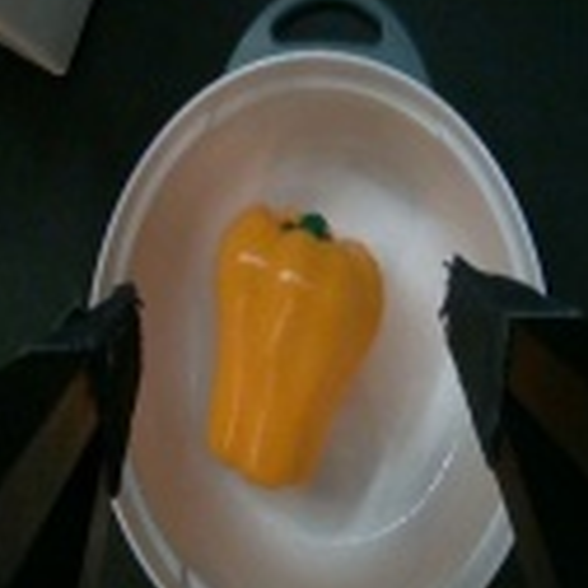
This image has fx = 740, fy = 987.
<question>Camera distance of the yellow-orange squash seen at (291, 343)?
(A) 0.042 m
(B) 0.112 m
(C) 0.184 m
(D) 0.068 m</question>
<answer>C</answer>
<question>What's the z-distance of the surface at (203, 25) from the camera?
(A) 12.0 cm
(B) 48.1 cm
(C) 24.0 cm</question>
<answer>C</answer>
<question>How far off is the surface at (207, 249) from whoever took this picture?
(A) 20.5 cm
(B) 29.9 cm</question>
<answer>A</answer>
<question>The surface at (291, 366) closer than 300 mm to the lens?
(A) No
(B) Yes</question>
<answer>B</answer>
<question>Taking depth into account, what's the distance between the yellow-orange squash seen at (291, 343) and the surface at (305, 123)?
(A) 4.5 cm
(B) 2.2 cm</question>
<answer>A</answer>
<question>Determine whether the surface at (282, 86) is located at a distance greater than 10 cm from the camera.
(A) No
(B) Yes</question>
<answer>B</answer>
